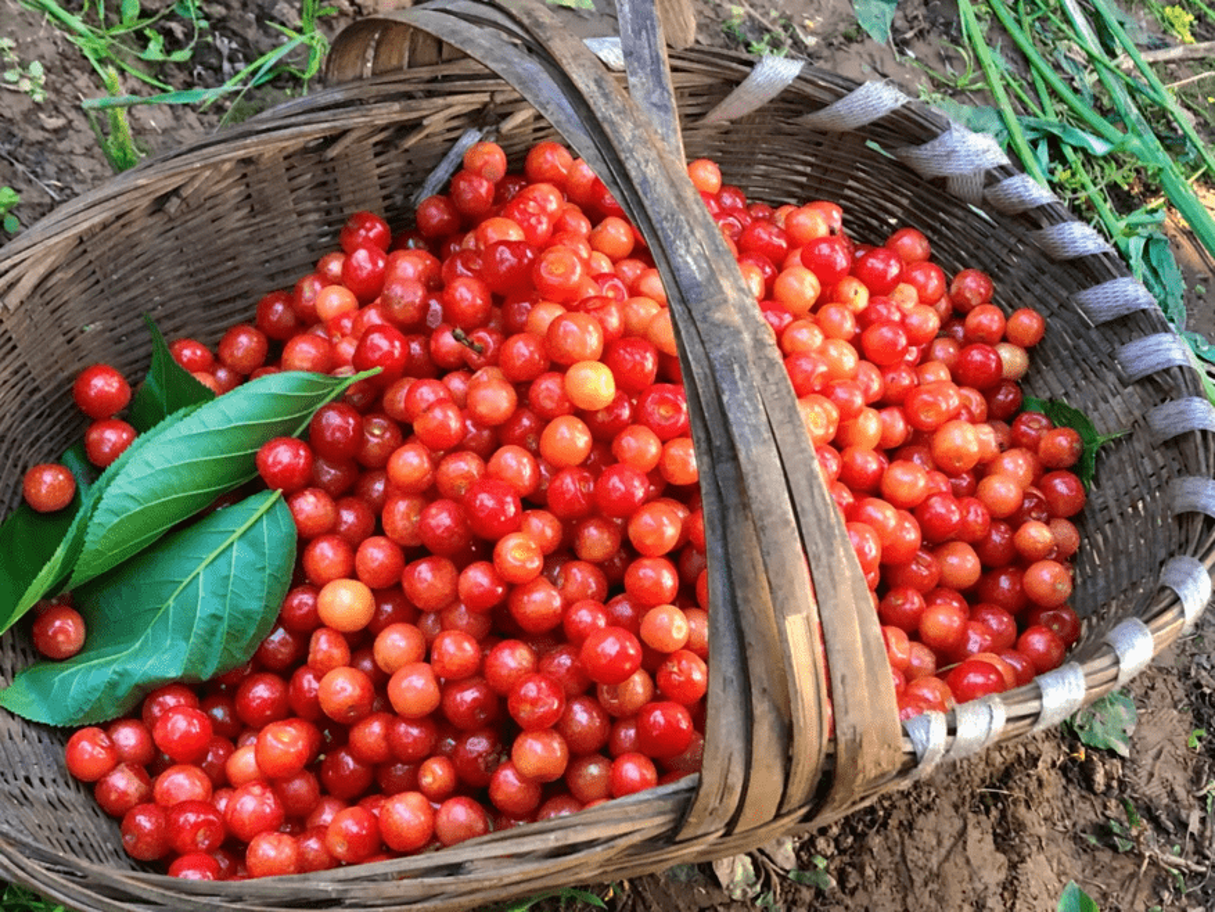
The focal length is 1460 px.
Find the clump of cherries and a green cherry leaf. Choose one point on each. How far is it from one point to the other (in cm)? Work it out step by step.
Clump of cherries: pixel (565, 517), depth ≈ 40.4 cm
Green cherry leaf: pixel (197, 463), depth ≈ 40.1 cm
Difference across the image ≈ 10.2 cm
Depth difference = 40.4 − 40.1 = 0.3 cm
Total distance = √(difference across the image² + depth difference²) = √(10.2² + 0.3²) = 10.2 cm
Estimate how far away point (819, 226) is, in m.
0.48
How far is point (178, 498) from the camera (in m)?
0.40
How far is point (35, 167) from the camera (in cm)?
49.4
